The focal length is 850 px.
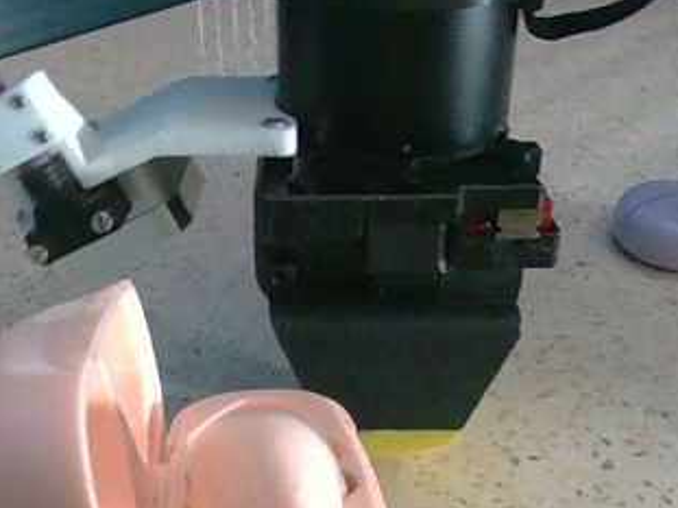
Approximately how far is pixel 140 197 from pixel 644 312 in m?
0.198

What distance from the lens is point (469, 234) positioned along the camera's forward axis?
18.5 cm

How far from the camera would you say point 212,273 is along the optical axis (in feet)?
1.117

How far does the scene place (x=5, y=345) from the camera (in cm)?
6.8

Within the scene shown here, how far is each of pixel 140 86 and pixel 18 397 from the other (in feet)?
1.573

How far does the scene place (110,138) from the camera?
0.200 metres

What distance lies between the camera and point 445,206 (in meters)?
0.173

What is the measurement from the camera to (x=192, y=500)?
0.069 metres

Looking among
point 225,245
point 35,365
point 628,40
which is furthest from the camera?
point 628,40

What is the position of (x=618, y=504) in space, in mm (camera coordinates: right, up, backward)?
(77, -70, -239)

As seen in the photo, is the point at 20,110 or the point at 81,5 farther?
the point at 81,5

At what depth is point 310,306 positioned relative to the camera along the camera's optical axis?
0.655ft

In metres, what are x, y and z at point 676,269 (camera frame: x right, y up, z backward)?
(0.130, -0.006, -0.338)

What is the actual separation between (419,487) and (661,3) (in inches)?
20.22

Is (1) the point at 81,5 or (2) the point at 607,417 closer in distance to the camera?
(2) the point at 607,417

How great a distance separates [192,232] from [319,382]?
17.6 centimetres

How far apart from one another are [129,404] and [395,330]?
0.404 ft

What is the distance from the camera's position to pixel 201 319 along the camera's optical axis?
31.3cm

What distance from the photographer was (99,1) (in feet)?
2.011

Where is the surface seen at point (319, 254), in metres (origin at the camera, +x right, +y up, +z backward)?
(-0.005, 0.000, -0.197)

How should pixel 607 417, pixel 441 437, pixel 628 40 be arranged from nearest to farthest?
pixel 441 437 < pixel 607 417 < pixel 628 40
